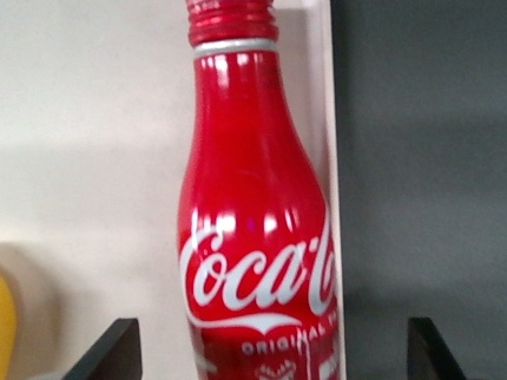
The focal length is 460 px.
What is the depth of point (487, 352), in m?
0.189
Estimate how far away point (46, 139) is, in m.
0.183
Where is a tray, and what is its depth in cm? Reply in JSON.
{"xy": [54, 58], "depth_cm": 17.9}
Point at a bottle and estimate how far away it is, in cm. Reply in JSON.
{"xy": [254, 228], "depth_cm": 13.4}
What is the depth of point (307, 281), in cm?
13.9
